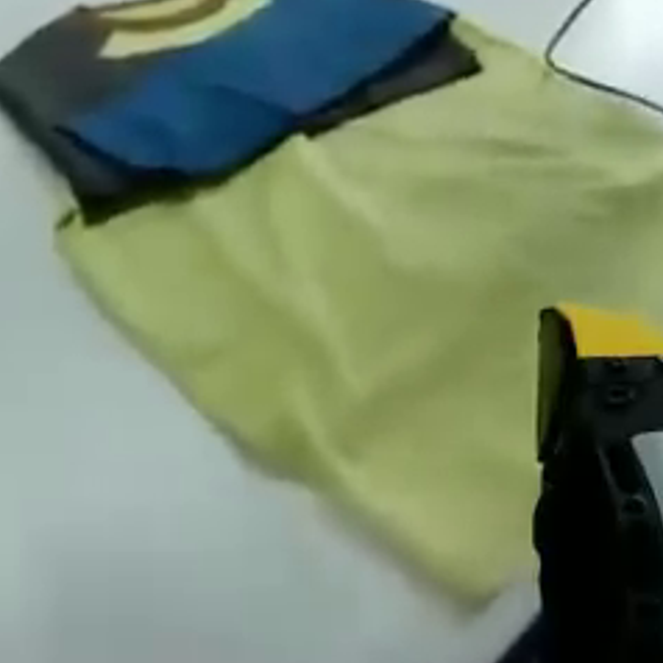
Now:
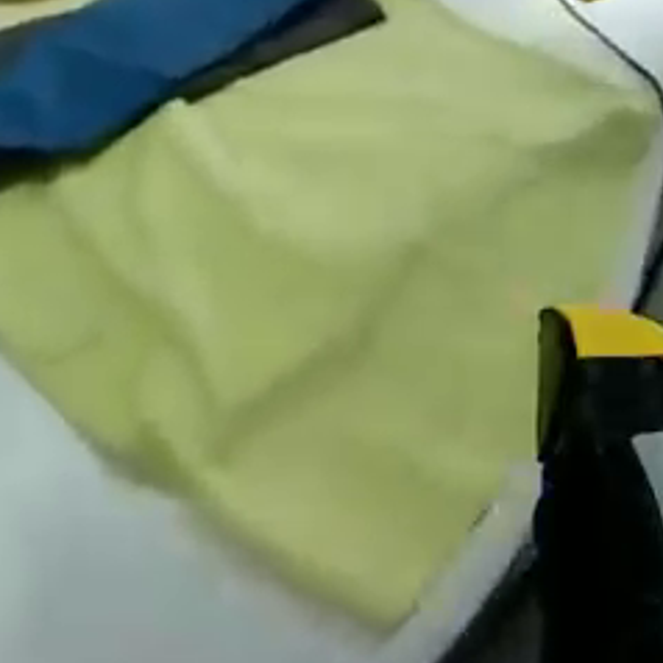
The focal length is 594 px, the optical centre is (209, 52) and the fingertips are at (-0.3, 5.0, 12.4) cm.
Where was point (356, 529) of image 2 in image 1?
[462, 516]
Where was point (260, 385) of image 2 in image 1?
[379, 389]
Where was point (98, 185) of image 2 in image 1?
[231, 207]
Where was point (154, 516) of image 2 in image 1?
[290, 504]
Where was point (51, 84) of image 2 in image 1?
[183, 112]
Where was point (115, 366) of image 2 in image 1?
[252, 370]
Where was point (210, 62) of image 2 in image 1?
[328, 101]
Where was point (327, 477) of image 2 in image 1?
[437, 471]
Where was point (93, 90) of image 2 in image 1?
[222, 120]
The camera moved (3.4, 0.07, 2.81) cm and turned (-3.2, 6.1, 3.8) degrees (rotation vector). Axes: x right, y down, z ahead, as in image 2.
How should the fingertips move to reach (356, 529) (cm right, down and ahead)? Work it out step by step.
In image 1: (462, 516)
Lens distortion: too large to triangulate
Estimated depth: about 13.1 cm
Right of the camera: about 4.4 cm
Down from the camera: about 14.3 cm
From the fingertips = (right, down, depth) - fingertips = (4.4, 14.3, 13.1) - (-0.3, 5.0, 12.4) = (4.7, 9.3, 0.7) cm
Between the fingers? no
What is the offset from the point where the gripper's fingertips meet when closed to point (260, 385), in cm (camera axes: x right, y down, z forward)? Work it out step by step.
In image 1: (379, 389)
Lens distortion: too large to triangulate
Estimated depth: about 17.4 cm
Right of the camera: about 1.7 cm
Down from the camera: about 11.0 cm
From the fingertips = (right, down, depth) - fingertips = (1.7, 11.0, 17.4) - (-0.3, 5.0, 12.4) = (2.0, 6.0, 5.0) cm
Between the fingers? no
